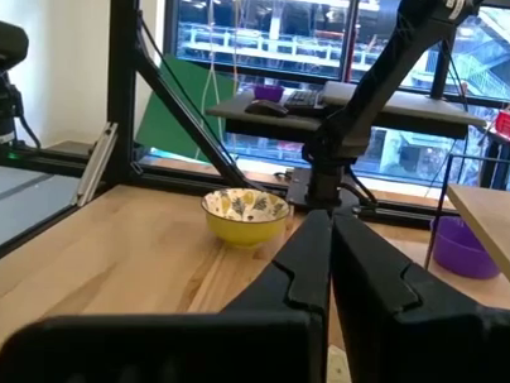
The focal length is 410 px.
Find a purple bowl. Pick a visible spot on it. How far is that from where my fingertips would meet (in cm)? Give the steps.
Where the fingertips would meet: at (332, 225), depth: about 10.9 cm
Purple bowl: at (458, 252), depth: about 55.6 cm
Ahead = object depth - fingertip depth = 55.6 - 10.9 = 44.7 cm
Right of the fingertips: about 21.6 cm
Down from the fingertips: about 11.4 cm
Straight-line distance = sqrt(ahead^2 + right^2 + down^2) = sqrt(44.7^2 + 21.6^2 + 11.4^2) = 50.9 cm
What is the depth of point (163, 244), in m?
0.538
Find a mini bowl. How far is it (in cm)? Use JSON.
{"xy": [245, 211], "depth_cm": 62.0}
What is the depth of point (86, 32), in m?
3.135
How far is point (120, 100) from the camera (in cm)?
68.9
